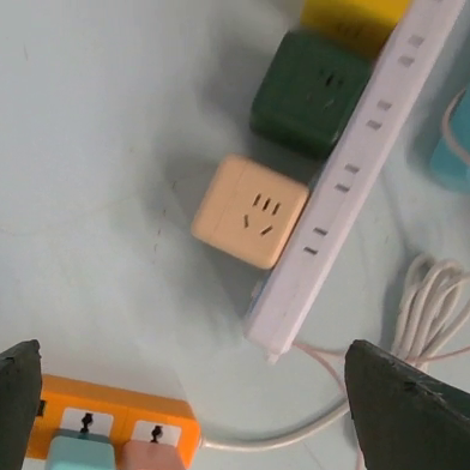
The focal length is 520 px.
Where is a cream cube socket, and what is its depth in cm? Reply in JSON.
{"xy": [252, 203], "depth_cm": 31.7}
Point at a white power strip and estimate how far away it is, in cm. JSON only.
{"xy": [411, 52], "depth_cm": 30.5}
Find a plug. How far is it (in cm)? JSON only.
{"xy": [154, 469], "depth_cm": 32.5}
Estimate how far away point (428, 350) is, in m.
0.41
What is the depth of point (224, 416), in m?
0.41
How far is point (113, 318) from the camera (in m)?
0.38
